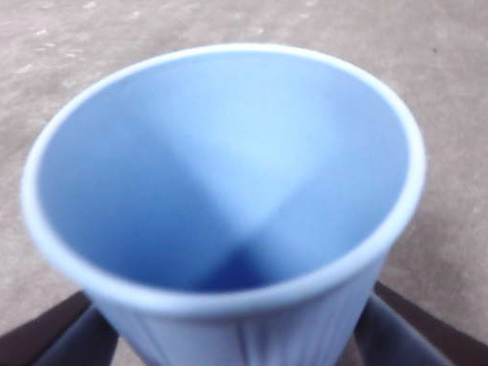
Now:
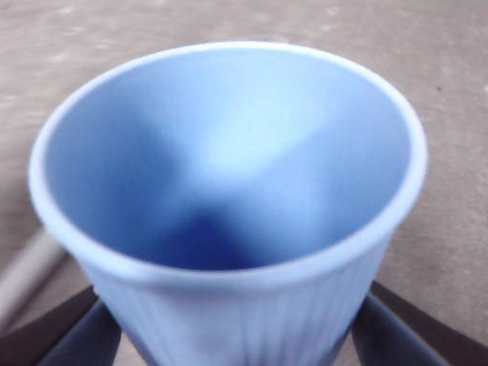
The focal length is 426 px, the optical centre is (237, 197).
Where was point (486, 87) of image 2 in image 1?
out of view
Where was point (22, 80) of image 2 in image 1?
out of view
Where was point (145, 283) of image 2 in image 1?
moved
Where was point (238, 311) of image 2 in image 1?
moved
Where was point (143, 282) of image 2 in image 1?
moved
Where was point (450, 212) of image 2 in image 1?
[463, 163]
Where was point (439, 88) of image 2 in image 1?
[434, 50]
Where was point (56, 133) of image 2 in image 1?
moved
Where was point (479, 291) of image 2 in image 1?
out of view
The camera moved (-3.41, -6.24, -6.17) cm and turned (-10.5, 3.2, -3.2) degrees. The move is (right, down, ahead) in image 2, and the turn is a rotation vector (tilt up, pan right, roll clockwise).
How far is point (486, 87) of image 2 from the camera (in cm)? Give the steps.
Same point in image 1: out of view, so can't triangulate
Depth by eye ≈ 34.4 cm
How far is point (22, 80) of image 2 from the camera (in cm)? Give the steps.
Same point in image 1: out of view, so can't triangulate
Depth by eye ≈ 39.7 cm
